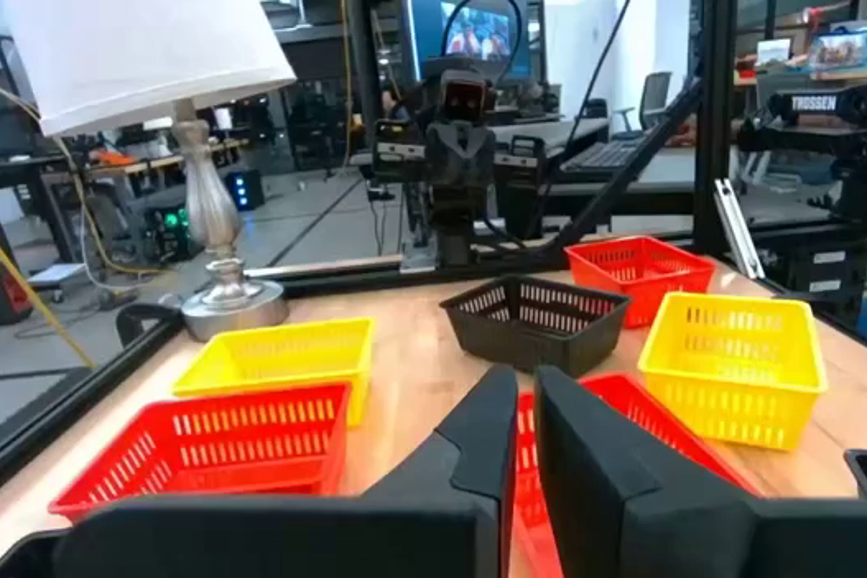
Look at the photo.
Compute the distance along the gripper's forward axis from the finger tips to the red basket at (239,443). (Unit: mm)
229 millimetres
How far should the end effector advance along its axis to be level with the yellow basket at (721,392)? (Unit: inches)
8.3 inches
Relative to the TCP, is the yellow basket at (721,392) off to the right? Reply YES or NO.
YES
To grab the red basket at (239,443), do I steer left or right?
left
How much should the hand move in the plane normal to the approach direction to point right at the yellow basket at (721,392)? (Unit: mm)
152 millimetres right; 119 millimetres down
